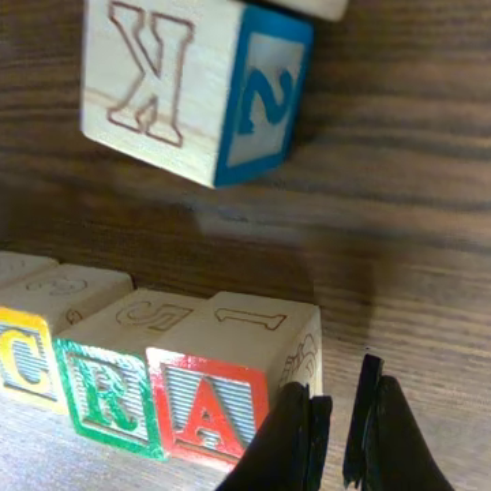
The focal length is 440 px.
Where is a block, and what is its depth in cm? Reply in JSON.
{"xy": [197, 63], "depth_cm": 7.1}
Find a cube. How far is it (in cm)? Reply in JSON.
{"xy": [33, 308], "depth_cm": 11.5}
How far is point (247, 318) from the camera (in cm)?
10.8
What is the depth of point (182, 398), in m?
0.097
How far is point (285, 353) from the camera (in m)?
0.095
